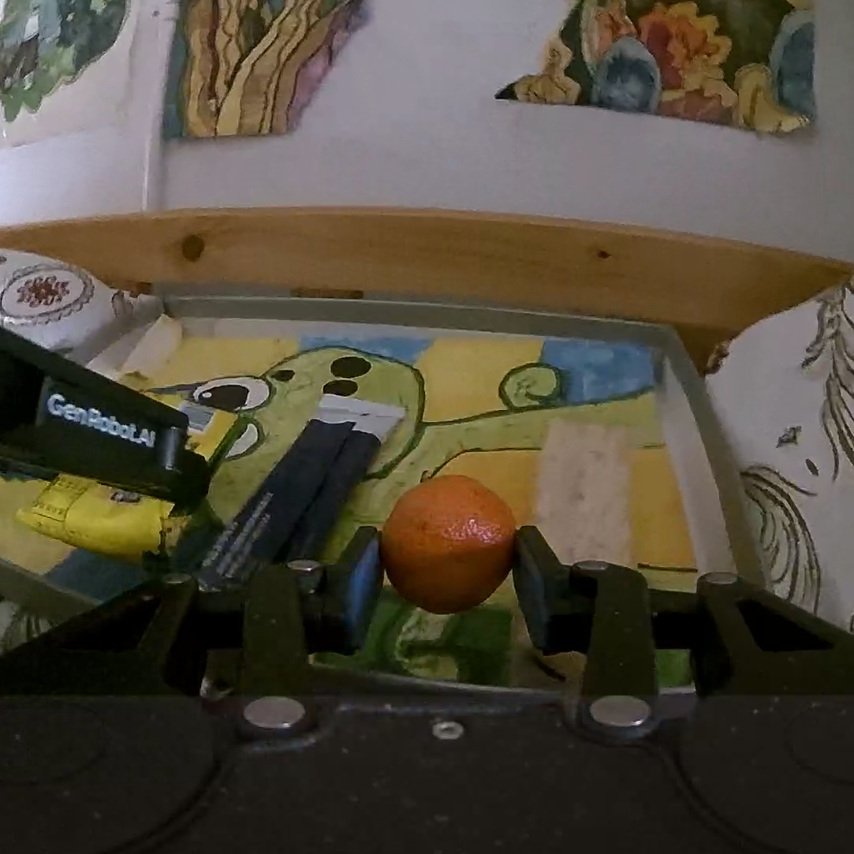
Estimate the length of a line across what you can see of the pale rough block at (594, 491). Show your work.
Real size ≈ 3.4 cm
Opposite edges: (536, 490), (631, 492)
Size in the image = √((631 - 536)² + (492 - 490)²) = 95 px
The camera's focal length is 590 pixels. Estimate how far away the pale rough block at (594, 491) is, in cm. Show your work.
Distance = focal length · real size / size in the image = 590 · 3.4 / 95 = 21.1 cm
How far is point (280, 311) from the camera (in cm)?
38.1
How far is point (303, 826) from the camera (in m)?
0.04
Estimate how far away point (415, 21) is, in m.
0.38
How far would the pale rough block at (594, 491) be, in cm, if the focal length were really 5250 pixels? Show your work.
Distance = focal length · real size / size in the image = 5250 · 3.4 / 95 = 187.9 cm
